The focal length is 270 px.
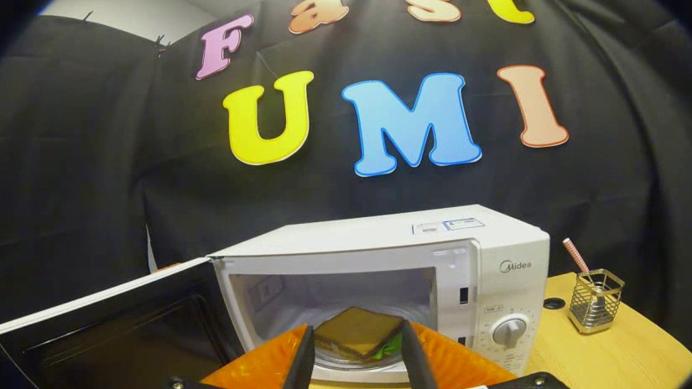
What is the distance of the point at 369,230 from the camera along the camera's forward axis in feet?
1.19

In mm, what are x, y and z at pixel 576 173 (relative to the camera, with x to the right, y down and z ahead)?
(593, -83, 527)

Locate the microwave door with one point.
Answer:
[122, 329]

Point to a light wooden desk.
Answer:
(617, 363)

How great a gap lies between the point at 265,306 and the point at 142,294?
0.778 feet

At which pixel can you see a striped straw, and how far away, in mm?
(576, 255), 348 mm

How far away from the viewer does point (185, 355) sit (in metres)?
0.23

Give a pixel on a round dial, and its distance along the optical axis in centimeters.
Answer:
(509, 330), 19.8 centimeters

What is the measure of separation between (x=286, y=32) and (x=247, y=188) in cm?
62.9

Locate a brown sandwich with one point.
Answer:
(359, 332)

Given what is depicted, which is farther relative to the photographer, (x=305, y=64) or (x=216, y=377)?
(x=305, y=64)

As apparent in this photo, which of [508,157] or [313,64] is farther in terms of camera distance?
[313,64]

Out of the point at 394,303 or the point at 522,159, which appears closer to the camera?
the point at 394,303

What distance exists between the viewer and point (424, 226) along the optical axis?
33.2 centimetres

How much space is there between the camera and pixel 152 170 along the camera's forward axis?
2.825 ft

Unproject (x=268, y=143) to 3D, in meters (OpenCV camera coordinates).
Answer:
(-0.222, -0.171, 0.762)

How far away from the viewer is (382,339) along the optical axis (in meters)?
0.32

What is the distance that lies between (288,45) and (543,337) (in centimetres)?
107.5

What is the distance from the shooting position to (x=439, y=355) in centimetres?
9.3

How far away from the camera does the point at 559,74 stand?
1.765 ft

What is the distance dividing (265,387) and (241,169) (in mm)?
779

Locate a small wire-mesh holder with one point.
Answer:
(595,302)

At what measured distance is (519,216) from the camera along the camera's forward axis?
58.1 cm
